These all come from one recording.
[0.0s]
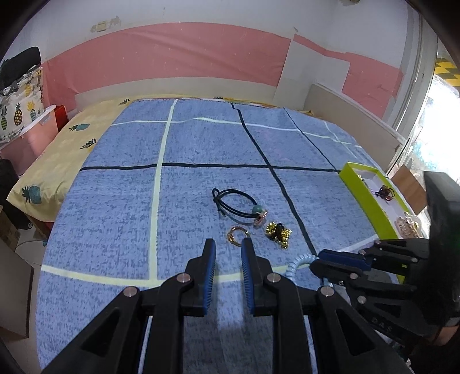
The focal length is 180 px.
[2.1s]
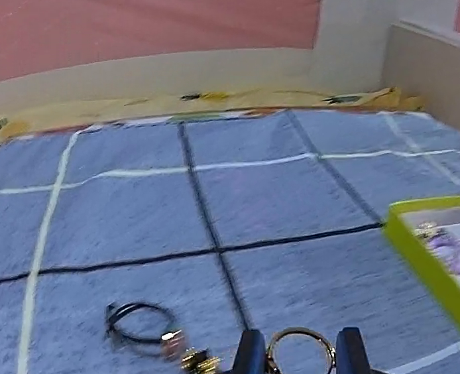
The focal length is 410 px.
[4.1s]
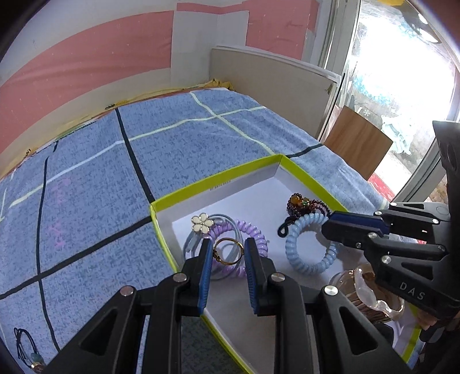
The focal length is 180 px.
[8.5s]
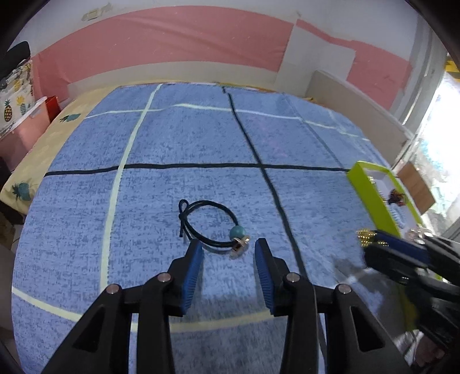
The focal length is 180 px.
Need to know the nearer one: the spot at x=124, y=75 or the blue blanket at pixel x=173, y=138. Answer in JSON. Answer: {"answer": "blue blanket at pixel x=173, y=138"}
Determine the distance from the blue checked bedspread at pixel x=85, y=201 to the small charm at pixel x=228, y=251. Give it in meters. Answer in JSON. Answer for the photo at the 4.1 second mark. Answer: {"answer_m": 0.169}
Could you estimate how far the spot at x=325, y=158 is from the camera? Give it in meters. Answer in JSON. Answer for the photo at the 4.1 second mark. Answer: {"answer_m": 0.250}
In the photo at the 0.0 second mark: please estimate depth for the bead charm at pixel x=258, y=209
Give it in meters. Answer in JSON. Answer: {"answer_m": 0.186}
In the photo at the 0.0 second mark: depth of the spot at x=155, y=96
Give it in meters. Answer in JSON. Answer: {"answer_m": 1.099}
